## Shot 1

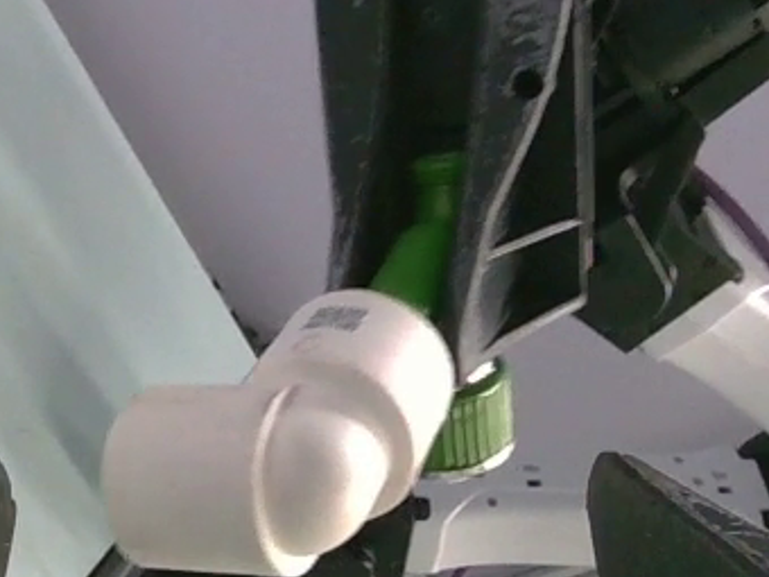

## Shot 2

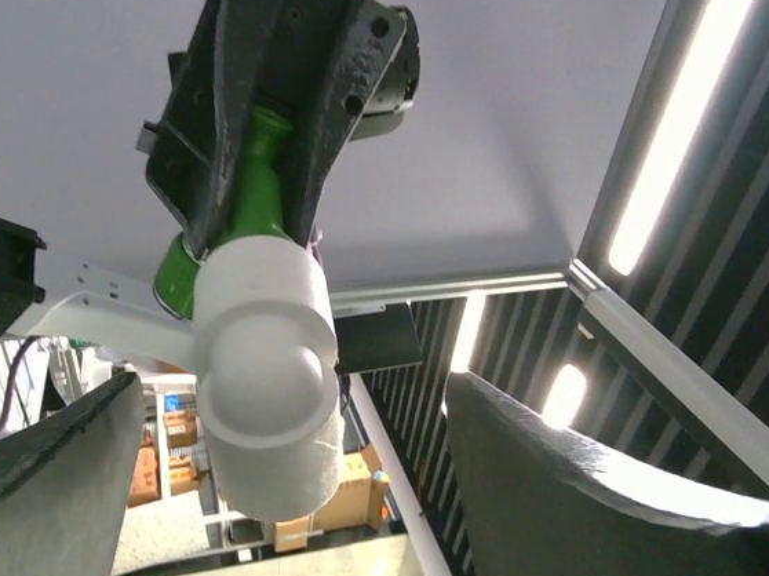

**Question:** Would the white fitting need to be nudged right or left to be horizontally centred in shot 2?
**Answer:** Right

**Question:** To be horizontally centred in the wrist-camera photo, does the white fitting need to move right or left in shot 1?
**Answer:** Right

